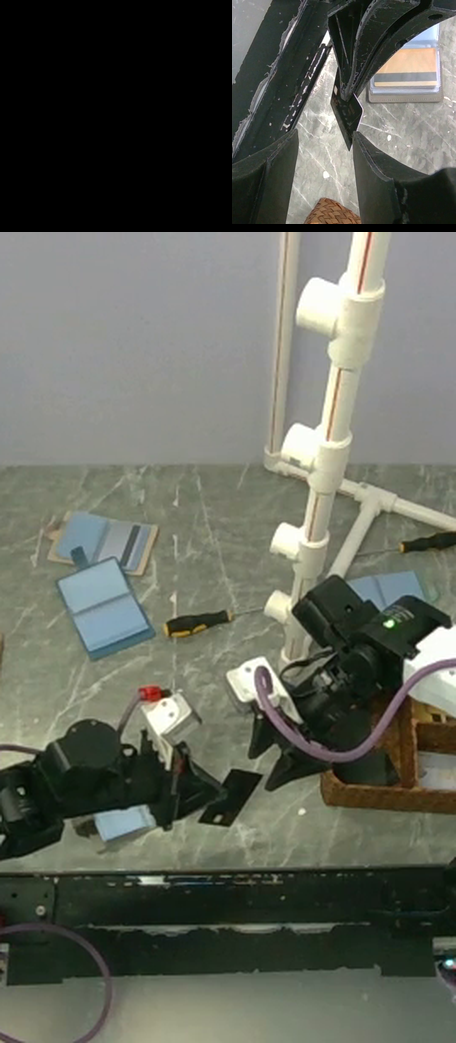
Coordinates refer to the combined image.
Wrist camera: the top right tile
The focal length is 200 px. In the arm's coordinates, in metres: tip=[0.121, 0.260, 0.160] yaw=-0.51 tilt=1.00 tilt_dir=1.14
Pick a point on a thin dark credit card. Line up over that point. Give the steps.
Thin dark credit card: pixel (347, 114)
Where the gripper would land: (341, 136)
Gap right in the picture: about 0.015 m
Gap up in the picture: about 0.021 m
Picture right, in the arm's axes = (cos(yaw), sin(yaw)) = (cos(-0.51), sin(-0.51)) = (0.873, -0.488)
Picture up, in the arm's axes = (-sin(yaw), cos(yaw)) = (0.488, 0.873)
Move = gap right * picture right + gap up * picture up = 0.015 * (0.873, -0.488) + 0.021 * (0.488, 0.873) = (0.023, 0.011) m
Goal = tip + move = (0.121, 0.260) + (0.023, 0.011) = (0.144, 0.271) m
Distance to move = sqrt(0.023^2 + 0.011^2) = 0.025 m
Already lined up (within 0.02 m)? 0.025 >= 0.02, so no
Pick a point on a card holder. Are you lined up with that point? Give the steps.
Card holder: pixel (410, 70)
Where the gripper would land: (341, 136)
Gap right in the picture: about 0.100 m
Gap up in the picture: about 0.092 m
Picture right, in the arm's axes = (cos(yaw), sin(yaw)) = (cos(-0.51), sin(-0.51)) = (0.873, -0.488)
Picture up, in the arm's axes = (-sin(yaw), cos(yaw)) = (0.488, 0.873)
Move = gap right * picture right + gap up * picture up = 0.100 * (0.873, -0.488) + 0.092 * (0.488, 0.873) = (0.132, 0.032) m
Goal = tip + move = (0.121, 0.260) + (0.132, 0.032) = (0.253, 0.292) m
Distance to move = sqrt(0.132^2 + 0.032^2) = 0.136 m
Lined up (within 0.02 m)? 0.136 >= 0.02, so no
